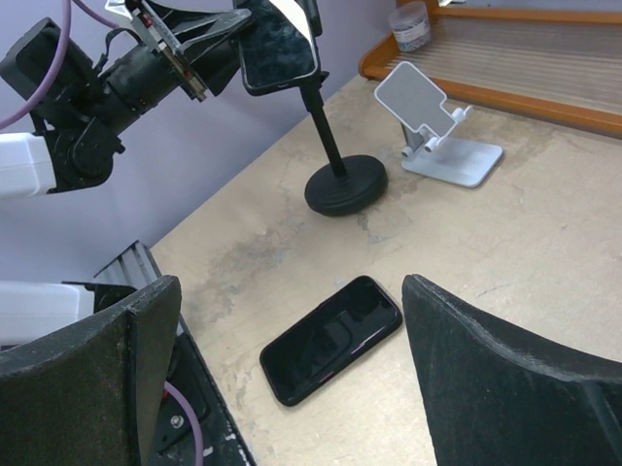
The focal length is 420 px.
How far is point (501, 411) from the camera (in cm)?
7.9
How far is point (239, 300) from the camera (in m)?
0.543
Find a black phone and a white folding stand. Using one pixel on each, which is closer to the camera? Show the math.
Black phone: pixel (358, 316), depth ≈ 43.3 cm
White folding stand: pixel (449, 159), depth ≈ 51.6 cm
Comparison: 43.3 < 51.6
Closer: black phone
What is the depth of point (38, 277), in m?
0.690
